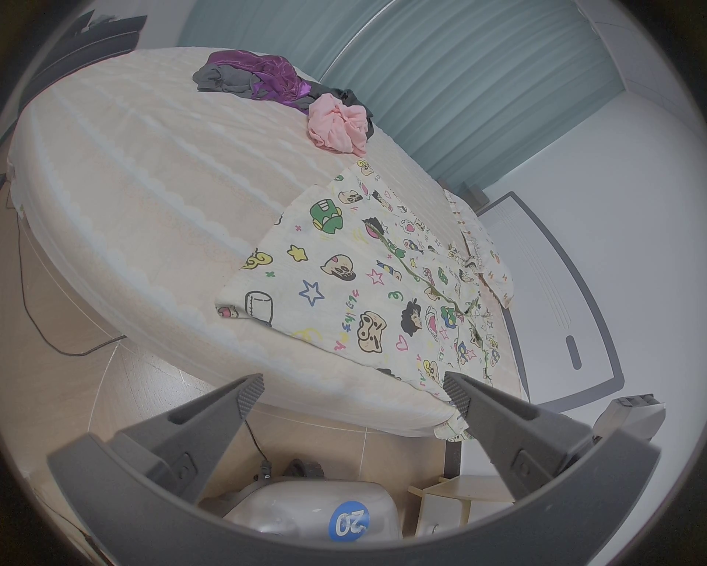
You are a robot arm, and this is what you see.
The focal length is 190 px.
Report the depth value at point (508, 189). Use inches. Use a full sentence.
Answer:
Relative to the camera, point (508, 189) sits at a depth of 47.3 in.
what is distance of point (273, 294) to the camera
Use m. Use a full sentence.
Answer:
In this image, the depth of point (273, 294) is roughly 0.158 m.
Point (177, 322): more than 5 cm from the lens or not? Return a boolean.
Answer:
true
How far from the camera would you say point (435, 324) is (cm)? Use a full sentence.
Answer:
The range from the camera to point (435, 324) is 31.0 cm.
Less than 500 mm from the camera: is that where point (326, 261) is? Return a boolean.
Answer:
true
